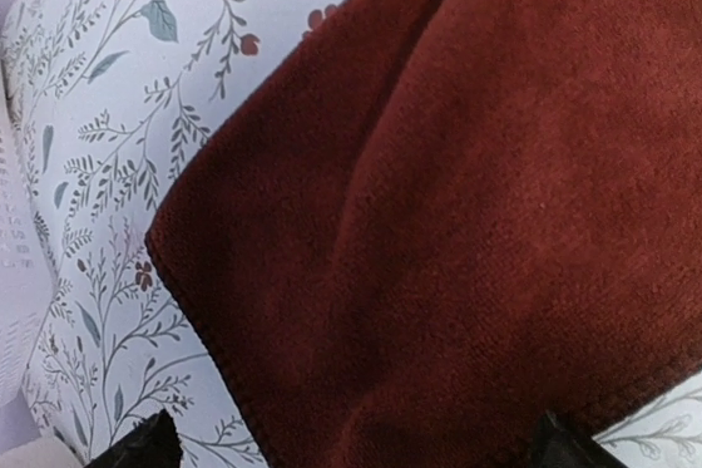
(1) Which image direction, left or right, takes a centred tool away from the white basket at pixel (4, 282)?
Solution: right
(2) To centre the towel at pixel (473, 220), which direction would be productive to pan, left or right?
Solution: right
